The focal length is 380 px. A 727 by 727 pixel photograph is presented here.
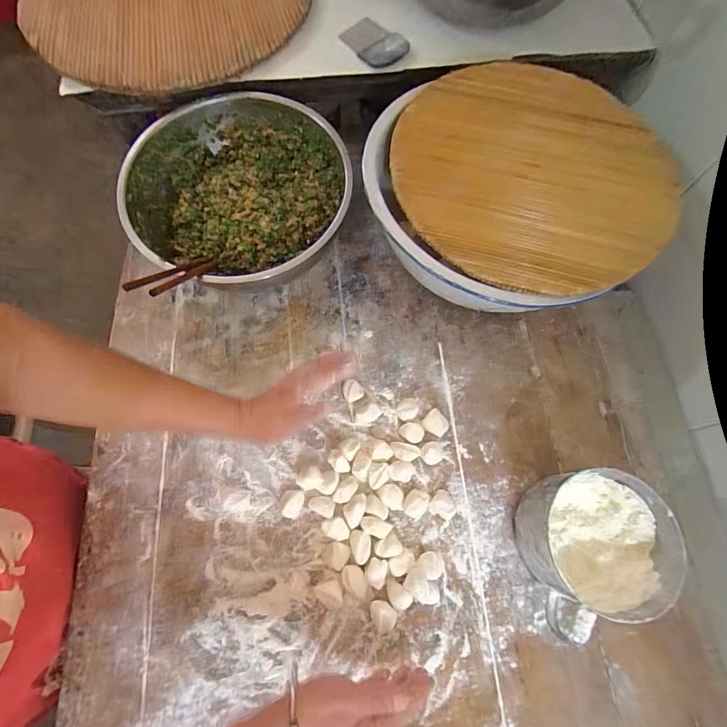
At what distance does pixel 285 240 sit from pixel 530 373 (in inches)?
15.85

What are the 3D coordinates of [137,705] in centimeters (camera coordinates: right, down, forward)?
(-24.6, 37.3, 41.5)

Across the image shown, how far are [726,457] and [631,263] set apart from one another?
1.114ft

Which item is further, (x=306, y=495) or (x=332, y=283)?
(x=332, y=283)

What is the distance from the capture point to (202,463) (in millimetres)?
495

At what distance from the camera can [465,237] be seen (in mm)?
457

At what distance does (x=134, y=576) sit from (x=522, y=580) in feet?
1.525

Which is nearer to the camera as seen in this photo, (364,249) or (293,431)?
(293,431)

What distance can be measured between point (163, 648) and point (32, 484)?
24.8 centimetres

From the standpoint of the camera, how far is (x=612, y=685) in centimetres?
42.8

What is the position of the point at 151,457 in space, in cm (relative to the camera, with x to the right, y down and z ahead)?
(-27.8, 12.2, 49.8)

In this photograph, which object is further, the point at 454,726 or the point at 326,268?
the point at 326,268

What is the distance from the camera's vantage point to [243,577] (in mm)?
457

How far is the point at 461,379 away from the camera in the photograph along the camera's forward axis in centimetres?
54.1

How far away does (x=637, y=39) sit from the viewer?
641mm

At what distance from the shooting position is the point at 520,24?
1.966ft

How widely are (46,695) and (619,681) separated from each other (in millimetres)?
660

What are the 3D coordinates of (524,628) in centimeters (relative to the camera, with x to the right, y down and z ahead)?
(18.8, 31.0, 44.5)

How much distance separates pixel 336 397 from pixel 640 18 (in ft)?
2.653

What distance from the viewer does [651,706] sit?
419 millimetres

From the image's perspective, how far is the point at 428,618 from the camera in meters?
0.445
